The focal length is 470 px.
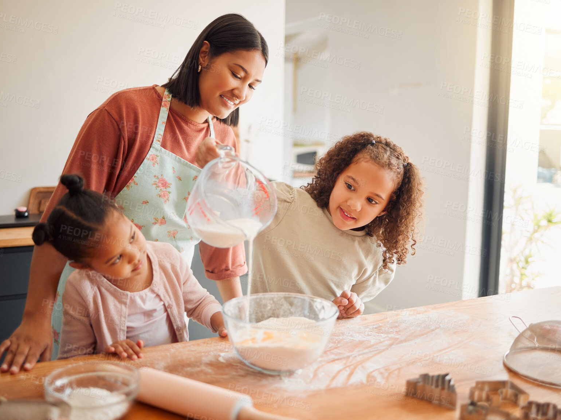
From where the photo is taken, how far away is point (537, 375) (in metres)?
0.94

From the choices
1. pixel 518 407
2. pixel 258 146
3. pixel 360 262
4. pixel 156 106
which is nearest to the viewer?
pixel 518 407

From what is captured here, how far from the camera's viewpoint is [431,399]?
2.73 feet

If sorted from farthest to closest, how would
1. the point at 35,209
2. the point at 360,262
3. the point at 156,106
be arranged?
1. the point at 35,209
2. the point at 360,262
3. the point at 156,106

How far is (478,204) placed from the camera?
2733 mm

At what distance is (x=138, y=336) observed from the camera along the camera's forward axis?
45.8 inches

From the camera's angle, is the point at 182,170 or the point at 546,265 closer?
the point at 182,170

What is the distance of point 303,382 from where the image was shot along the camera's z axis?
88 cm

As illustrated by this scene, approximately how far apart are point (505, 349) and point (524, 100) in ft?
6.33

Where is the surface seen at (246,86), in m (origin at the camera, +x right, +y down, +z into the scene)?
(-0.09, -0.34, 1.27)

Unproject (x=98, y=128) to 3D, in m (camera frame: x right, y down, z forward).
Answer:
(-0.46, -0.20, 1.18)

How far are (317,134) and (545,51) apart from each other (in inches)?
109

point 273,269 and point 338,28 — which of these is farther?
point 338,28

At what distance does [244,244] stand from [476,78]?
1600 millimetres

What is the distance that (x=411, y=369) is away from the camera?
0.95 meters

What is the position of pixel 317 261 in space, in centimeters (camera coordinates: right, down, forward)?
(12, 17, 155)

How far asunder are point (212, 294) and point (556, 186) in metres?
1.97

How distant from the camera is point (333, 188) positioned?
5.21ft

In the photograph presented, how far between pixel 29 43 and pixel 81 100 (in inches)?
14.3

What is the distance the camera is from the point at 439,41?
283 cm

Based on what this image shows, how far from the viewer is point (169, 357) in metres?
0.97

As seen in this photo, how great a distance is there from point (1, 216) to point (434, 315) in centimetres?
221
